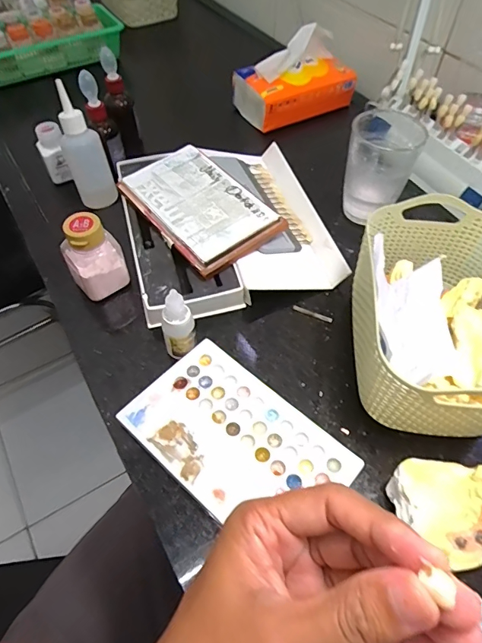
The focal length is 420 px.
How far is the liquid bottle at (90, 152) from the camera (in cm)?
52.1
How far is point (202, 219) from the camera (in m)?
0.397
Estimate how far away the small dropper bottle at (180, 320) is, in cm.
31.9
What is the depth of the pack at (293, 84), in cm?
67.1
